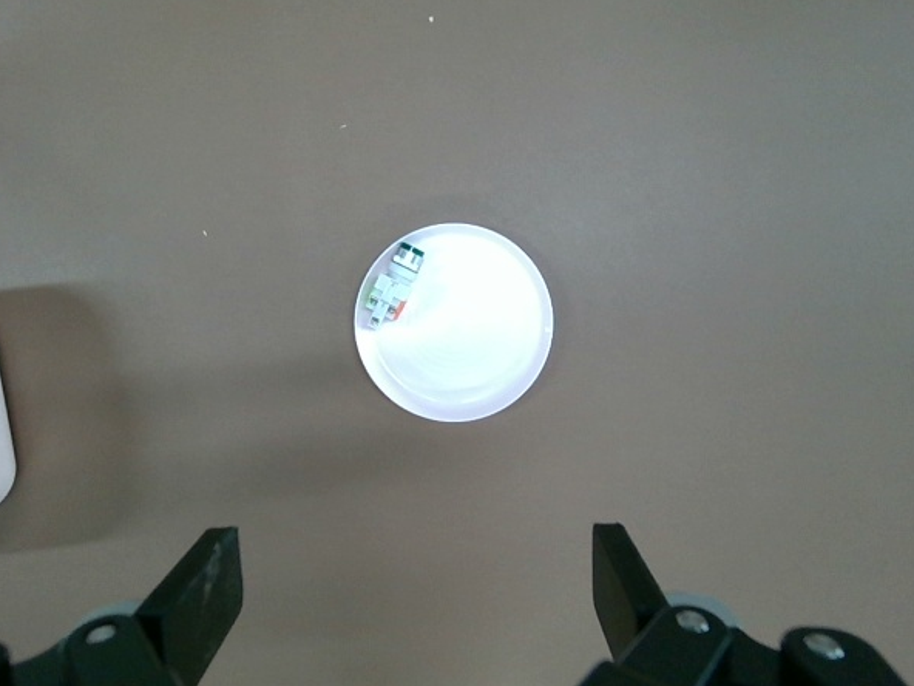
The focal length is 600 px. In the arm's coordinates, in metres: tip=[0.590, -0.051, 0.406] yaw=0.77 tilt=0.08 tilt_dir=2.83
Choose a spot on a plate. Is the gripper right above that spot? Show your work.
Plate: pixel (468, 343)
Where the gripper would land: (456, 360)
Gap right in the image ~ 0.012 m
Gap up in the image ~ 0.016 m
Image right, in the arm's axes = (cos(yaw), sin(yaw)) = (cos(0.77), sin(0.77)) = (0.718, 0.696)
Image up, in the arm's axes = (-sin(yaw), cos(yaw)) = (-0.696, 0.718)
Move = gap right * image right + gap up * image up = 0.012 * (0.718, 0.696) + 0.016 * (-0.696, 0.718) = (-0.003, 0.020) m
New position = tip + move = (0.590, -0.051) + (-0.003, 0.020) = (0.587, -0.031) m
Length of the move = sqrt((-0.003)**2 + 0.020**2) = 0.02022 m
Lined up (within 0.02 m)? 0.02022 >= 0.02, so no
